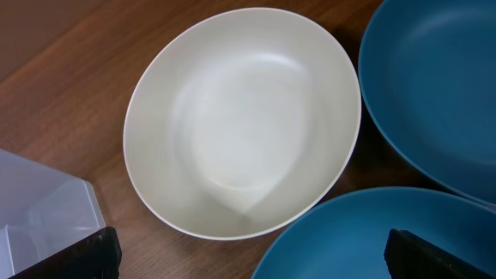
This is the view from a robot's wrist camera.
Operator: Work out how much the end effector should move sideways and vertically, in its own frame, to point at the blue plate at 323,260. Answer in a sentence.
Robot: In gripper coordinates, pointing the fingers straight at the blue plate at 323,260 calls for a shift of 46 millimeters right and 96 millimeters down.
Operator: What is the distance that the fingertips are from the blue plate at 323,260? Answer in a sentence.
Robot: The distance from the fingertips to the blue plate at 323,260 is 132 millimeters.
